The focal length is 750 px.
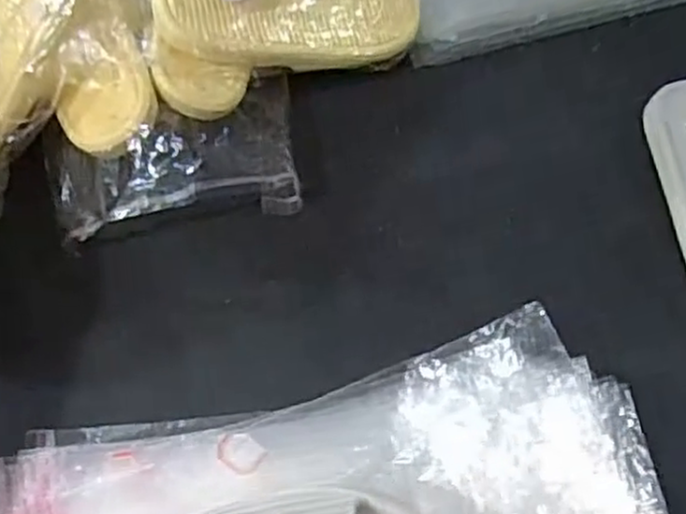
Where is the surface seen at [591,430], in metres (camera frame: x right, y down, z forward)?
(0.162, 0.114, 0.485)

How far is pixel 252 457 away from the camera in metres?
0.484

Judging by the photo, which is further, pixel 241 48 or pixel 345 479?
pixel 241 48

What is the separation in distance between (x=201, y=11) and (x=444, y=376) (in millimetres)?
351

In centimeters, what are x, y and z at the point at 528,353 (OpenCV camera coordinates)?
(12.6, 6.7, 51.2)

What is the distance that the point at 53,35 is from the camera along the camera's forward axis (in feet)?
1.923

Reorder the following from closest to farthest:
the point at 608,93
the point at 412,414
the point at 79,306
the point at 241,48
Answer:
the point at 412,414 < the point at 79,306 < the point at 241,48 < the point at 608,93

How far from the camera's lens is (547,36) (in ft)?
2.518

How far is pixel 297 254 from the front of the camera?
2.001ft

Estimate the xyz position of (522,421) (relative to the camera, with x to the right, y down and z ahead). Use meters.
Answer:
(0.120, 0.110, 0.498)

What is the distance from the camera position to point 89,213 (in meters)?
0.588

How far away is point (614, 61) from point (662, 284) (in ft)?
0.785

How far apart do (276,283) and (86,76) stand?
23.1 centimetres

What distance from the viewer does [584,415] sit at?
1.602ft

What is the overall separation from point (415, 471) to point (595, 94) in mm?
427

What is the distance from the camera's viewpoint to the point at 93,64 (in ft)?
2.025

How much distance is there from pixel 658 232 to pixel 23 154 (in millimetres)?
529

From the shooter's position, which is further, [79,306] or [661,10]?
[661,10]

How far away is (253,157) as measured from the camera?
0.610m

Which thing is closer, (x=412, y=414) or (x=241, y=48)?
(x=412, y=414)

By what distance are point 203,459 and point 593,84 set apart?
51.3cm

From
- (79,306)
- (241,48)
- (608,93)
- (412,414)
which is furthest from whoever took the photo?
(608,93)

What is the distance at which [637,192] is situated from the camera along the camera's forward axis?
67.6 cm
